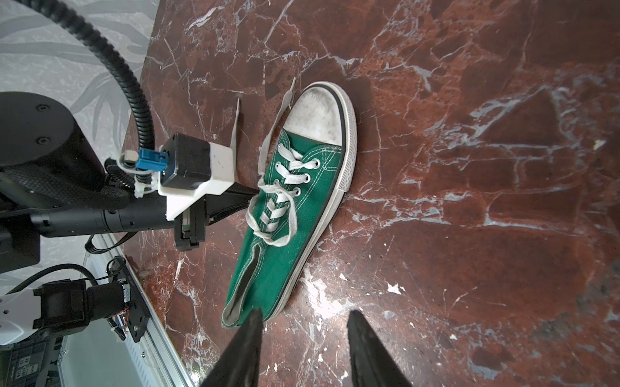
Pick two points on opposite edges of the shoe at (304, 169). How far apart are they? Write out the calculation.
Physical span ≈ 23.7 cm
Endpoints: (270, 318), (325, 81)
Span in pixels = √((325 - 270)² + (318 - 81)²) = 243 px
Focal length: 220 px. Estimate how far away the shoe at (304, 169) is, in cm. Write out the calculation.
Depth = focal length × physical span / span in pixels = 220 × 23.7 / 243 = 21.5 cm
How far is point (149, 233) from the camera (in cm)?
46.4
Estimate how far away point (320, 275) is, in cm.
24.2
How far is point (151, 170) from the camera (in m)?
0.169
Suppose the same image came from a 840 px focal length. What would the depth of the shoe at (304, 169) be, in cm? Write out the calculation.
Depth = focal length × physical span / span in pixels = 840 × 23.7 / 243 = 81.9 cm
